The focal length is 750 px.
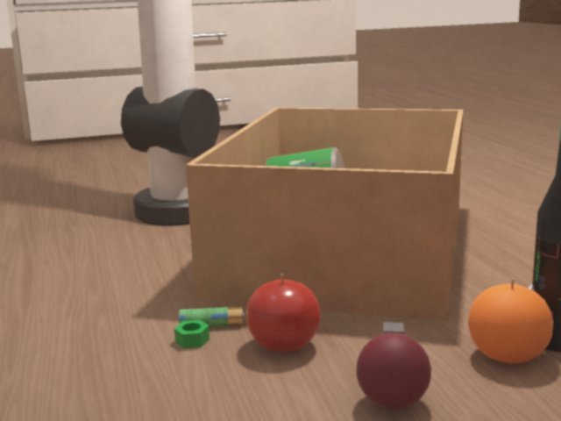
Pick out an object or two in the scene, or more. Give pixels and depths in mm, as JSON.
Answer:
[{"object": "nut", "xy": [192, 334], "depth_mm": 795}, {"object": "battery", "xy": [214, 316], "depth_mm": 836}]

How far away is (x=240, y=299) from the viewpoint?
0.900 meters

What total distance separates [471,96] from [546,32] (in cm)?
275.3

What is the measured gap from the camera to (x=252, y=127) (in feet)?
3.590

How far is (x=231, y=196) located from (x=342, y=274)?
0.155 metres

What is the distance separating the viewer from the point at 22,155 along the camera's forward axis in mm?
1738

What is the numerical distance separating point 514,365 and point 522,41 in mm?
3759

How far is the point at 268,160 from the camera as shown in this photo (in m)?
1.124

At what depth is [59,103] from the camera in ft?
5.948

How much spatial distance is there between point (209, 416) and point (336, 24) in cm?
146.8

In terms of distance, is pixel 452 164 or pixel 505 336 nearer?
pixel 505 336

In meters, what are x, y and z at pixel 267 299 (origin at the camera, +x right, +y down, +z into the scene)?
(-0.013, 0.089, 0.757)

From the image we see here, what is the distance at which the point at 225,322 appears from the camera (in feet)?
2.745

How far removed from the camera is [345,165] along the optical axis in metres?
1.227

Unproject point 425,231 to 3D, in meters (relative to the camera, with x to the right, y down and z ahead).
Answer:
(0.157, 0.022, 0.818)

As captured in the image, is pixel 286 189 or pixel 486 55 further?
pixel 486 55

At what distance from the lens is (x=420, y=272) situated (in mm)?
833

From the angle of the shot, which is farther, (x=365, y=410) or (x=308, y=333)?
(x=308, y=333)
